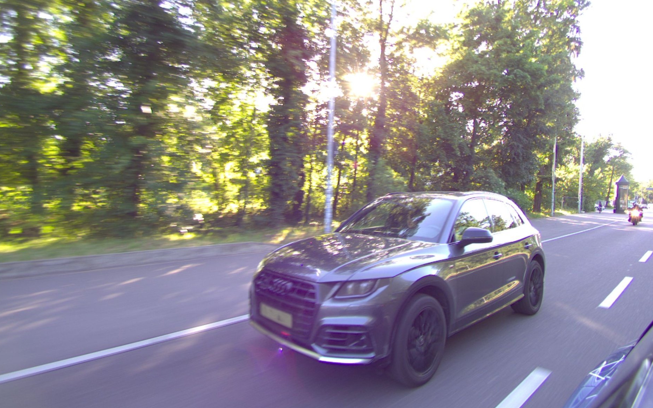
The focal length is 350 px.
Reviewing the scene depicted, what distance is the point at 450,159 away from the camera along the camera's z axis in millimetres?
22599

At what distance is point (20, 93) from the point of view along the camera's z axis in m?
8.83

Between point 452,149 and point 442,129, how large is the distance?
8.23ft

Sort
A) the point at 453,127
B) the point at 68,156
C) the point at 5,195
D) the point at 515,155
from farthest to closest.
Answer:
the point at 515,155 → the point at 453,127 → the point at 68,156 → the point at 5,195

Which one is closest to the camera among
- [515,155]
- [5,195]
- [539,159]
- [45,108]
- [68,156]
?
[5,195]

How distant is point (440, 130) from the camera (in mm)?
20909

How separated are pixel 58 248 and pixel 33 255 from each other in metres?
0.91

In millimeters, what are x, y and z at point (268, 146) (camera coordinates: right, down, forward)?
(-2342, -2217, 13876)

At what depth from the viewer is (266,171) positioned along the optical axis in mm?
14327

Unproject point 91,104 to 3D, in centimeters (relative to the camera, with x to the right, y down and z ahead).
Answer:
(-609, -249, 886)

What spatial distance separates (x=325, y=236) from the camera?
409 centimetres

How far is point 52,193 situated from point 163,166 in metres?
2.68

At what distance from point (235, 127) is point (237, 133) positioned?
37cm

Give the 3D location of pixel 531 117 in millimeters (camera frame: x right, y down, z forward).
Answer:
(15591, -6329, 26533)

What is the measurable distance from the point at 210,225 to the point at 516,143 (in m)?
22.2

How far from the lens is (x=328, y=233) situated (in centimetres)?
444

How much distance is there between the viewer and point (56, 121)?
991 cm

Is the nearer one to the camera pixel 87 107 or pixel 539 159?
pixel 87 107

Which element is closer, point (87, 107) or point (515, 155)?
point (87, 107)

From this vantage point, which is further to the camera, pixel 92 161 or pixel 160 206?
pixel 160 206

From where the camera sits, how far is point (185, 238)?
11.4 meters

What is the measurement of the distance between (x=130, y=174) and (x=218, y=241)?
2.83m

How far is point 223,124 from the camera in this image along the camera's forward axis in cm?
1716
